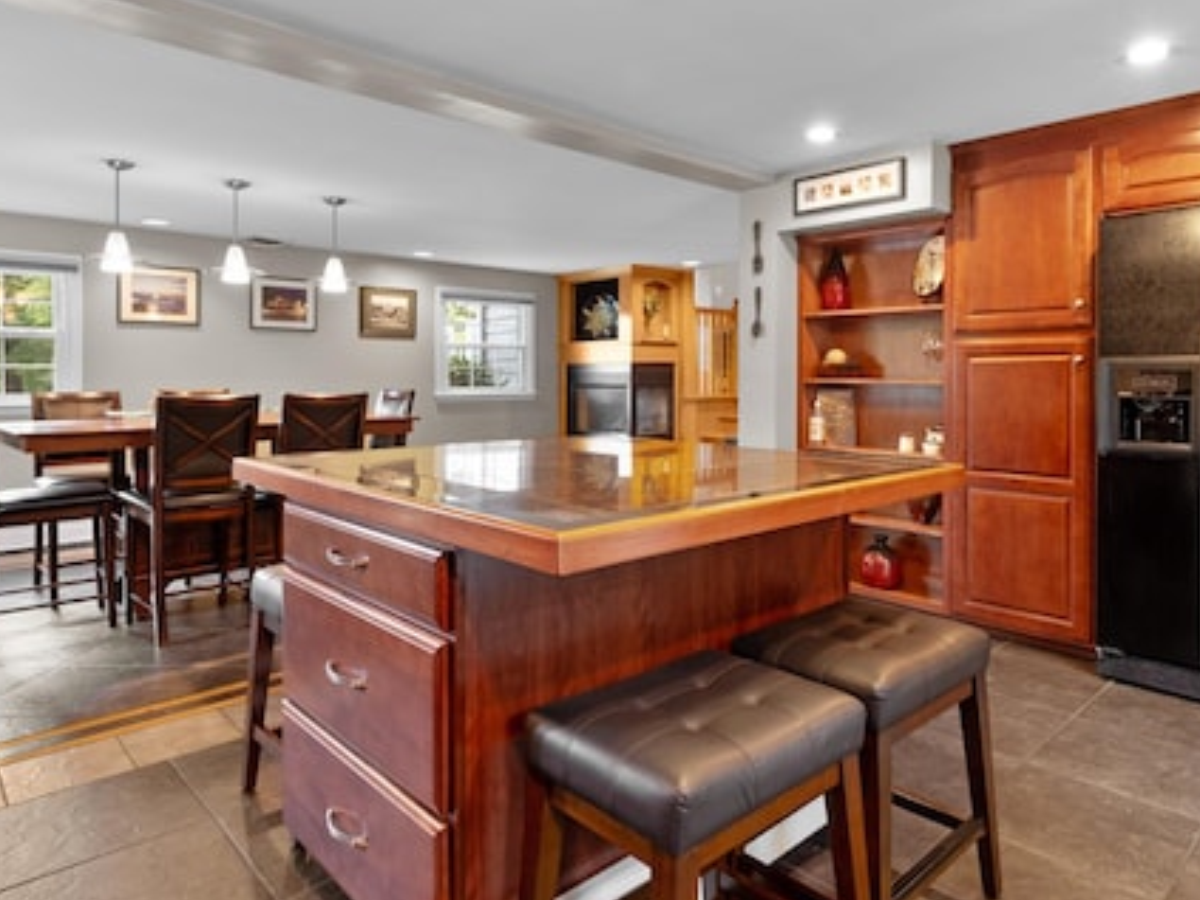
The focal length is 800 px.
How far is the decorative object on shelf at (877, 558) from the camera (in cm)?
412.9
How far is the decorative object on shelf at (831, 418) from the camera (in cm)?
438.3
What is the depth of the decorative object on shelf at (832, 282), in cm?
438.1
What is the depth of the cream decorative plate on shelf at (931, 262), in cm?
391.4
